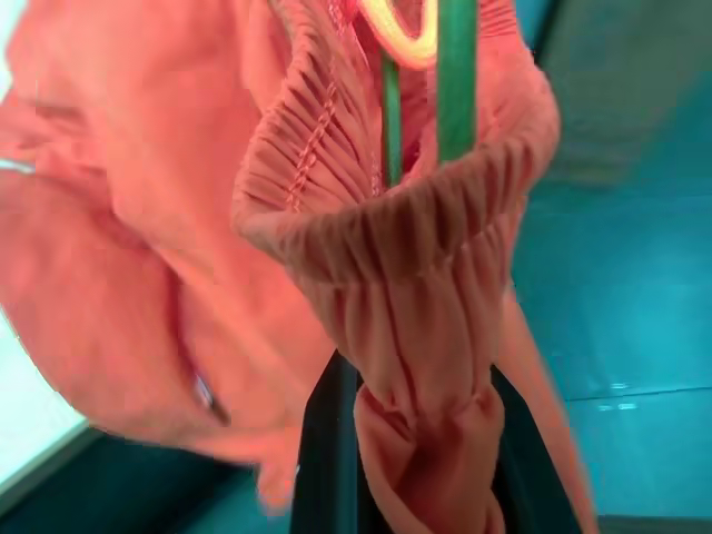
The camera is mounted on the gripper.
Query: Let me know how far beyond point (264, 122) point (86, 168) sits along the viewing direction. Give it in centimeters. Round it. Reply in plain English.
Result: My estimate is 9 cm.
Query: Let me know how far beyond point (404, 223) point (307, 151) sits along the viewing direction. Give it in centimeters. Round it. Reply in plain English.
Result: My estimate is 3 cm.
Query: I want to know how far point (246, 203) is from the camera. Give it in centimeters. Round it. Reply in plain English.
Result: It's 7 cm away.
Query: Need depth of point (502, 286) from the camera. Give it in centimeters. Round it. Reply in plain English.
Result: 6 cm.
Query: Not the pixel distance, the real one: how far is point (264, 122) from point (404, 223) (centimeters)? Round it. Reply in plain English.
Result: They're about 4 cm apart.
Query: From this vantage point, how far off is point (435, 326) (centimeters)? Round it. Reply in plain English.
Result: I'd estimate 6 cm.
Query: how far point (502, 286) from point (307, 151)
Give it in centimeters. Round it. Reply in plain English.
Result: The distance is about 4 cm.
